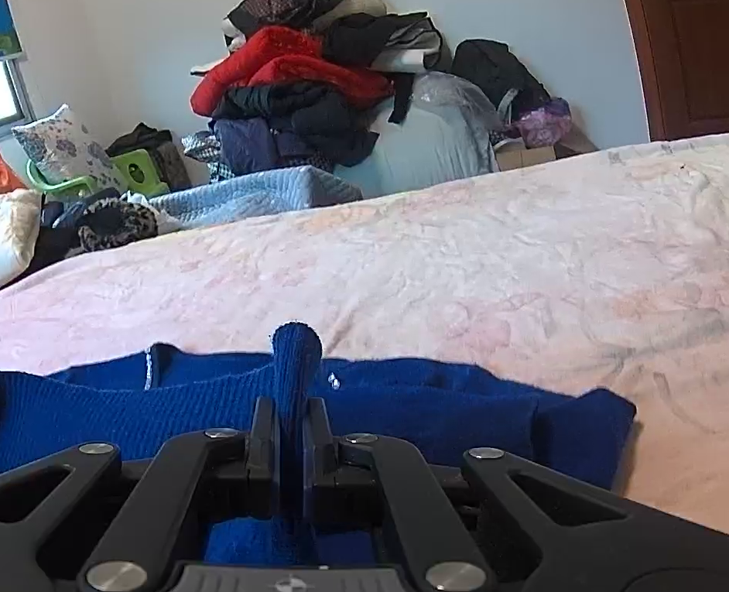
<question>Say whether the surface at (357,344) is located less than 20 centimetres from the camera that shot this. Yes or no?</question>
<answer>no</answer>
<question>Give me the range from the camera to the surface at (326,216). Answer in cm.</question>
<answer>73.5 centimetres</answer>
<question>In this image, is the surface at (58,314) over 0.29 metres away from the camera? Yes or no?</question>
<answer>yes</answer>
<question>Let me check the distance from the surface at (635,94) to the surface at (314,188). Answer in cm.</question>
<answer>166.0 centimetres</answer>
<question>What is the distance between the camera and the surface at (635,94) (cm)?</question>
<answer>200.8 centimetres</answer>
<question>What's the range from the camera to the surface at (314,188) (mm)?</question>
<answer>1006 millimetres</answer>
